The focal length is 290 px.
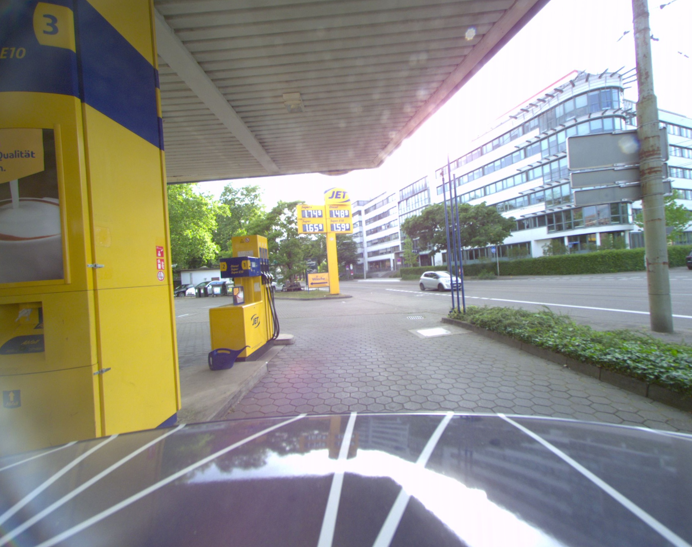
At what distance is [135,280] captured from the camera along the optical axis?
2.46 metres

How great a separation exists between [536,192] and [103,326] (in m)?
43.7

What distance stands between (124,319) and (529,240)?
43.4m

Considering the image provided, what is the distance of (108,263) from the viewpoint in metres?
2.21

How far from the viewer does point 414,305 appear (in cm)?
1422

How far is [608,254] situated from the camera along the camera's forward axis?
23140mm

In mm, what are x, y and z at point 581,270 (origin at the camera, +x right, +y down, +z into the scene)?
(20748, -249, 24515)

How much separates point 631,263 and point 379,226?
55.8 m

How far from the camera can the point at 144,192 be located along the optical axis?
2.61 meters

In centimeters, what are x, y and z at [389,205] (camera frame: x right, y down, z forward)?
(1092, -1674, 6963)

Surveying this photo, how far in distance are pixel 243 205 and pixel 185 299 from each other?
37.1 meters

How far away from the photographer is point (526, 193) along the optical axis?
3663cm

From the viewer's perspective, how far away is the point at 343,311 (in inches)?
531

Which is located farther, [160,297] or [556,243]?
[556,243]

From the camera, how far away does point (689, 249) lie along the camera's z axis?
24.3 meters

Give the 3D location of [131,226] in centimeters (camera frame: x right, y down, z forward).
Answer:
(-179, -40, 244)

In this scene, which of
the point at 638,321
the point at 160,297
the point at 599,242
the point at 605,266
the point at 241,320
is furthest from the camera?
the point at 599,242

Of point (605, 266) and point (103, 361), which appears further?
point (605, 266)

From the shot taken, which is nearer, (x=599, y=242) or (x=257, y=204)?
(x=599, y=242)

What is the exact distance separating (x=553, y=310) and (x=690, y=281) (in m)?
12.2

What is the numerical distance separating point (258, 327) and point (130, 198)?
3311mm

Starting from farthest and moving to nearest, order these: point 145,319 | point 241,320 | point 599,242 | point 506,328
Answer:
1. point 599,242
2. point 506,328
3. point 241,320
4. point 145,319

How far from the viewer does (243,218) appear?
56.4 meters
